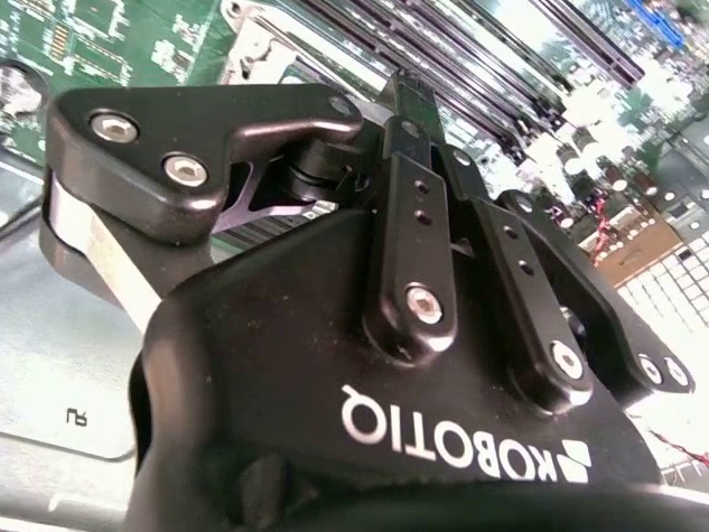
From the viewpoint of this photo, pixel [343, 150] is 10.2 cm away.
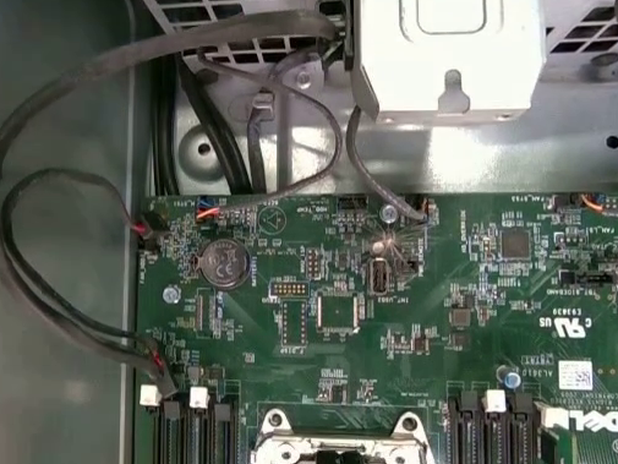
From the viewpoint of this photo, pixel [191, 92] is 23.1 cm away.
